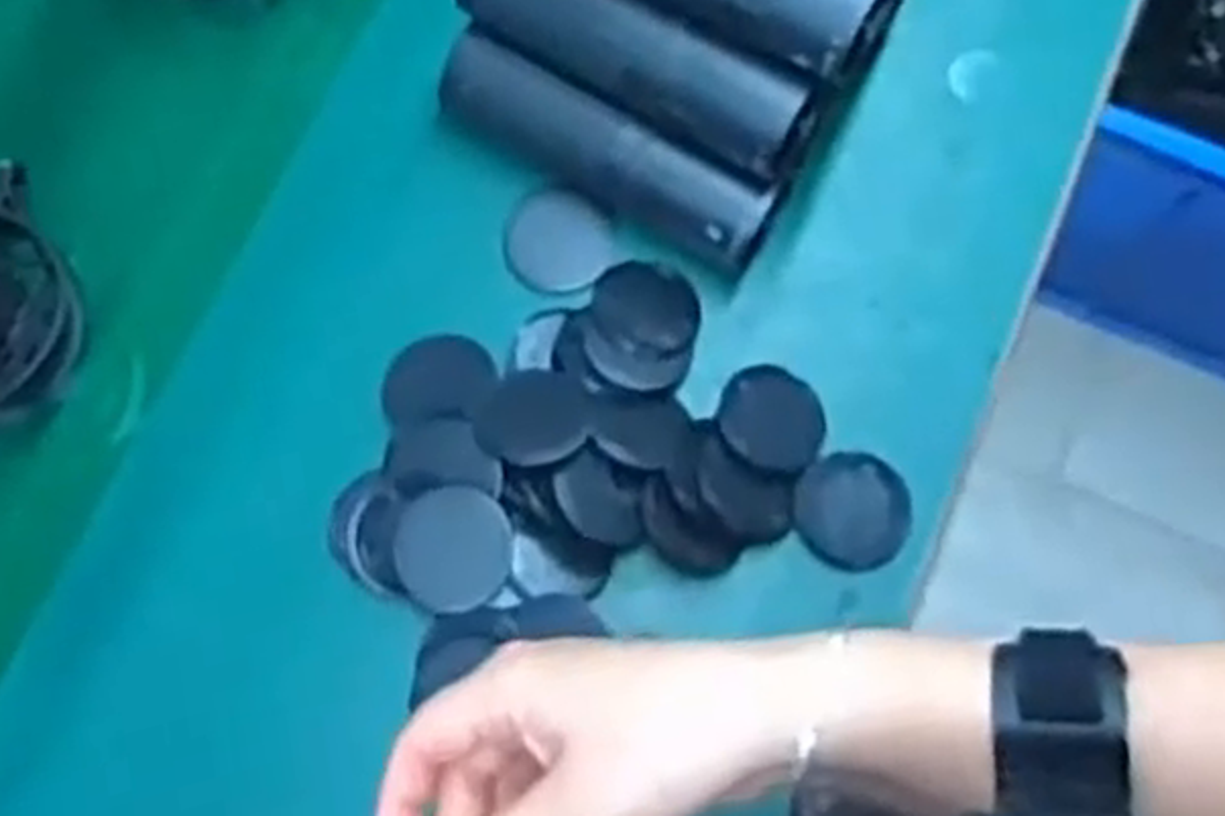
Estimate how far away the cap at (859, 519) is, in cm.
67.1
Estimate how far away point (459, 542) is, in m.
0.645
